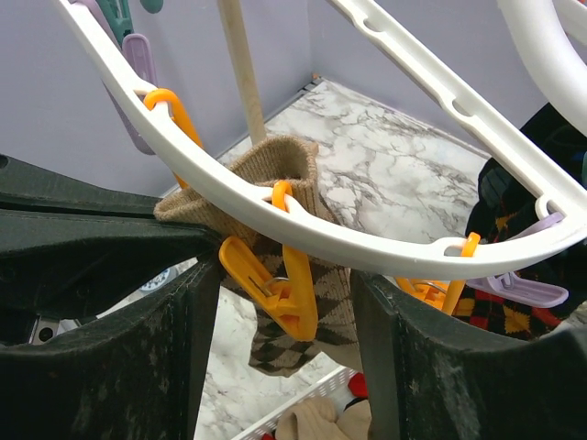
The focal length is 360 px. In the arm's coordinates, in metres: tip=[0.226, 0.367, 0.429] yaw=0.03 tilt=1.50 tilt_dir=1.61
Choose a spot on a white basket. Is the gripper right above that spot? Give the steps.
White basket: pixel (331, 387)
Where the gripper would land: (282, 269)
Gap right in the picture ~ 0.017 m
Gap up in the picture ~ 0.030 m (measured parallel to the ground, though from here the point appears below the landing spot)
Picture right, in the arm's axes = (cos(yaw), sin(yaw)) = (cos(0.03), sin(0.03)) = (1.000, 0.030)
Picture up, in the arm's axes = (-sin(yaw), cos(yaw)) = (-0.030, 1.000)
Move = gap right * picture right + gap up * picture up = 0.017 * (1.000, 0.030) + 0.030 * (-0.030, 1.000) = (0.016, 0.031) m
New position = tip + move = (0.226, 0.367) + (0.016, 0.031) = (0.242, 0.398) m
Length of the move = sqrt(0.016**2 + 0.031**2) = 0.035 m
Lined up (within 0.02 m)? 0.035 >= 0.02, so no
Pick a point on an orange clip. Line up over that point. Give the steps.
Orange clip: pixel (286, 298)
Where the gripper would land: (282, 269)
Gap right in the picture ~ 0.003 m
Gap up in the picture ~ -0.013 m
Picture right, in the arm's axes = (cos(yaw), sin(yaw)) = (cos(0.03), sin(0.03)) = (1.000, 0.030)
Picture up, in the arm's axes = (-sin(yaw), cos(yaw)) = (-0.030, 1.000)
Move = gap right * picture right + gap up * picture up = 0.003 * (1.000, 0.030) + (-0.013) * (-0.030, 1.000) = (0.003, -0.013) m
New position = tip + move = (0.226, 0.367) + (0.003, -0.013) = (0.229, 0.354) m
Length of the move = sqrt(0.003**2 + (-0.013)**2) = 0.013 m
Lined up to begin with (within 0.02 m)? 0.013 < 0.02, so yes
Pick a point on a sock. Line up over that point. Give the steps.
Sock: pixel (282, 158)
Where the gripper would land: (282, 269)
Gap right in the picture ~ 0.004 m
Gap up in the picture ~ 0.029 m
Picture right, in the arm's axes = (cos(yaw), sin(yaw)) = (cos(0.03), sin(0.03)) = (1.000, 0.030)
Picture up, in the arm's axes = (-sin(yaw), cos(yaw)) = (-0.030, 1.000)
Move = gap right * picture right + gap up * picture up = 0.004 * (1.000, 0.030) + 0.029 * (-0.030, 1.000) = (0.003, 0.029) m
New position = tip + move = (0.226, 0.367) + (0.003, 0.029) = (0.229, 0.396) m
Length of the move = sqrt(0.003**2 + 0.029**2) = 0.029 m
Lined up to begin with (within 0.02 m)? 0.029 >= 0.02, so no
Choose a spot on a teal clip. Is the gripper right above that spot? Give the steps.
Teal clip: pixel (121, 20)
Where the gripper would land: (282, 269)
Gap right in the picture ~ -0.091 m
Gap up in the picture ~ 0.143 m
Picture right, in the arm's axes = (cos(yaw), sin(yaw)) = (cos(0.03), sin(0.03)) = (1.000, 0.030)
Picture up, in the arm's axes = (-sin(yaw), cos(yaw)) = (-0.030, 1.000)
Move = gap right * picture right + gap up * picture up = -0.091 * (1.000, 0.030) + 0.143 * (-0.030, 1.000) = (-0.095, 0.140) m
New position = tip + move = (0.226, 0.367) + (-0.095, 0.140) = (0.131, 0.507) m
Length of the move = sqrt((-0.095)**2 + 0.140**2) = 0.169 m
Lined up (within 0.02 m)? 0.169 >= 0.02, so no
